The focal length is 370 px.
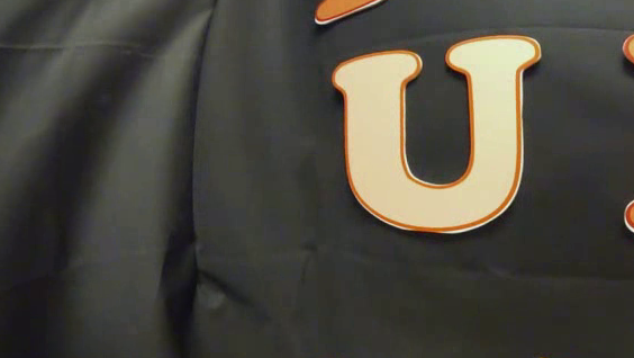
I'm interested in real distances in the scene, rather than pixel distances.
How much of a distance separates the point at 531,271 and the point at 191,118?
690 mm

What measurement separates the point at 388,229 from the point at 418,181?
10.2cm

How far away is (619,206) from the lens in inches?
13.24

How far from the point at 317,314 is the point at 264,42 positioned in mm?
630

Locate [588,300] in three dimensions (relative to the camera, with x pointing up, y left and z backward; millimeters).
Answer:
(-186, -362, -360)

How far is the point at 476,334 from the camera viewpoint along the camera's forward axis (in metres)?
0.461

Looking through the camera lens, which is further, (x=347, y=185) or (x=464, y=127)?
(x=347, y=185)

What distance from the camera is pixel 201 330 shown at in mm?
634

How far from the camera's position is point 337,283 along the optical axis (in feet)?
2.019

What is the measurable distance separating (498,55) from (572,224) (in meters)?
0.296

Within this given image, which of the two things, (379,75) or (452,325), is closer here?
(452,325)

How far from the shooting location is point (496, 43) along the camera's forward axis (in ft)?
1.473

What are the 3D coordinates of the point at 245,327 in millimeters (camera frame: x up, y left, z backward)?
(-312, 159, -646)

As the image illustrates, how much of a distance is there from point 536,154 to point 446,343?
365mm

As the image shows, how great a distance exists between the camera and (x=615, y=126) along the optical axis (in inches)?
13.46

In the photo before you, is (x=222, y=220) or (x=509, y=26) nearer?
(x=509, y=26)

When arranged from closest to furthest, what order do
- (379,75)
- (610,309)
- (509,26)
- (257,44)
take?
(610,309) < (509,26) < (379,75) < (257,44)

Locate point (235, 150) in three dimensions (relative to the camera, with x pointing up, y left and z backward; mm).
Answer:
(65, 162, -693)

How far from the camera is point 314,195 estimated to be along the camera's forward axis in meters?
0.668

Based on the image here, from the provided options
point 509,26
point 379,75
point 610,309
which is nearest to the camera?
point 610,309

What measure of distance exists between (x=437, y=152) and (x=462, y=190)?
7.7 centimetres

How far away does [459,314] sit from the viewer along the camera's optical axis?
480 mm

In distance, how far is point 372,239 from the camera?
0.579 meters
